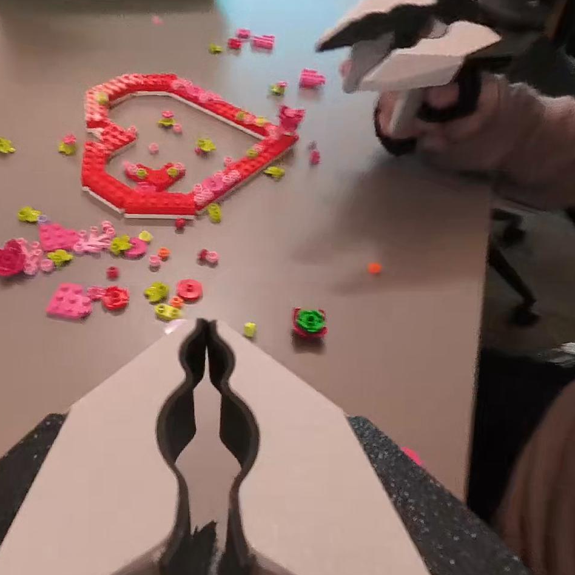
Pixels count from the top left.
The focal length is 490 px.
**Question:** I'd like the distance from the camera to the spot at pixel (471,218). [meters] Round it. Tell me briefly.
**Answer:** From where the picture was taken, the spot at pixel (471,218) is about 0.41 m away.

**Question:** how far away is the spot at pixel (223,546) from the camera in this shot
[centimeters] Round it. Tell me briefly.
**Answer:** The estimated depth of the spot at pixel (223,546) from the camera is 19 cm.

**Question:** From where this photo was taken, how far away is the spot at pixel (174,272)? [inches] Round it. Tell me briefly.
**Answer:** From where the picture was taken, the spot at pixel (174,272) is about 12 in away.

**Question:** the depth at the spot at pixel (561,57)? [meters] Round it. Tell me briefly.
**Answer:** The spot at pixel (561,57) has a depth from the camera of 1.40 m.

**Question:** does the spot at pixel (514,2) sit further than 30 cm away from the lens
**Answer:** yep

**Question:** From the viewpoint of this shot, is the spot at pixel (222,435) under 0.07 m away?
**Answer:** nope

